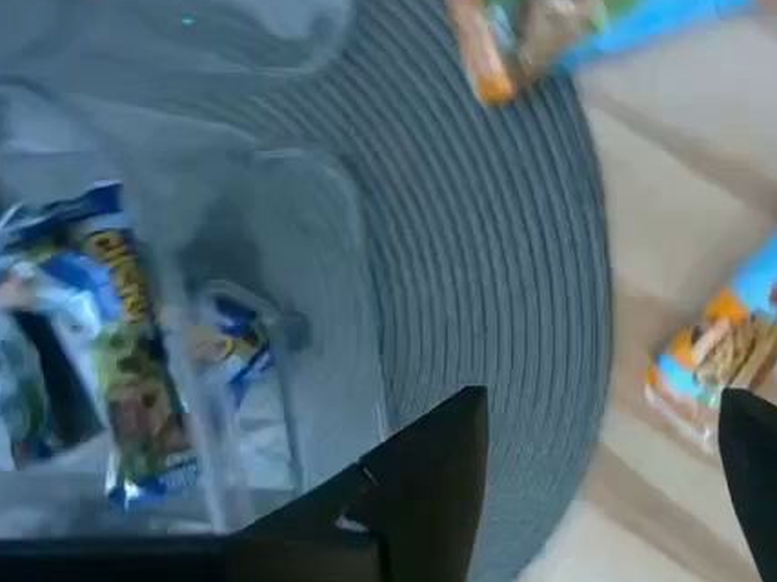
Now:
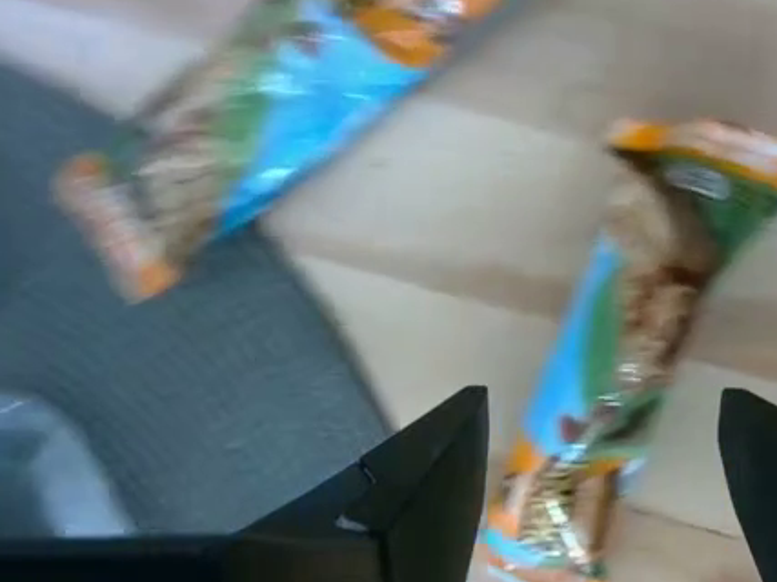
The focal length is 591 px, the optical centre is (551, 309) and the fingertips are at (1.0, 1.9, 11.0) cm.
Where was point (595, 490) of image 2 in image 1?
[766, 351]
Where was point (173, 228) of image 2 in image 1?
[528, 51]
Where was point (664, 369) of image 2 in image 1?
out of view
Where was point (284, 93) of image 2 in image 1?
out of view
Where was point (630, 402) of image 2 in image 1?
out of view
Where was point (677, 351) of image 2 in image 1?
out of view
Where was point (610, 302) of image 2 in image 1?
out of view
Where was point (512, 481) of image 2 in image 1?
[713, 323]
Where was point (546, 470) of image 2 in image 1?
[742, 322]
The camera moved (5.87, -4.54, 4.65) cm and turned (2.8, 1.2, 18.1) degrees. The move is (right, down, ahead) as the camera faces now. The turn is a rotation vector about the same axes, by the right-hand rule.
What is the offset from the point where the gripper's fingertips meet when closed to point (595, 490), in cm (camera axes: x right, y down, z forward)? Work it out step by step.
Same point in image 1: (766, 351)
Lens distortion: small
With the camera's turn undone = (766, 351) rotated by (-2.8, -1.2, -18.1) degrees = (760, 313)
Shift in y = 313 - 490 = -177 px
Pixels from centre = 313 - 309 = 4 px
Depth = (focal length × move down - pixels from centre × move ahead) / shift = (591 × (-4.54) - 4 × 4.65) / (-177) = (-2683.14 - 18.6) / (-177) = -2701.74 / (-177) = 15.3 cm
Right of the camera = (x - centre x) × depth / focal length = (595 - 551) × 15.3 / 591 = 1.1 cm
Down from the camera = (y - centre y) × depth / focal length = (490 - 309) × 15.3 / 591 = 4.7 cm
Offset = (right, down, depth) - fingertips = (1.1, 4.7, 15.3) - (1.0, 1.9, 11.0) = (0.1, 2.8, 4.3) cm
Between the fingers? no
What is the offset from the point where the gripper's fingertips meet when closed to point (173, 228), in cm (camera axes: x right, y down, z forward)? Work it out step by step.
Same point in image 1: (528, 51)
Lens distortion: small
With the camera's turn undone = (528, 51) rotated by (-2.8, -1.2, -18.1) degrees = (443, 105)
Shift in x = 443 - 173 = 270 px
Pixels from centre = 443 - 551 = -108 px
Depth = (focal length × move right - pixels from centre × move ahead) / shift = (591 × 5.87 - (-108) × 4.65) / 270 = (3469.17 - (-502.2)) / 270 = 3971.37 / 270 = 14.7 cm
Right of the camera = (x - centre x) × depth / focal length = (173 - 551) × 14.7 / 591 = -9.4 cm
Down from the camera = (y - centre y) × depth / focal length = (228 - 309) × 14.7 / 591 = -2.0 cm
Offset = (right, down, depth) - fingertips = (-9.4, -2.0, 14.7) - (1.0, 1.9, 11.0) = (-10.4, -3.9, 3.7) cm
Between the fingers? no
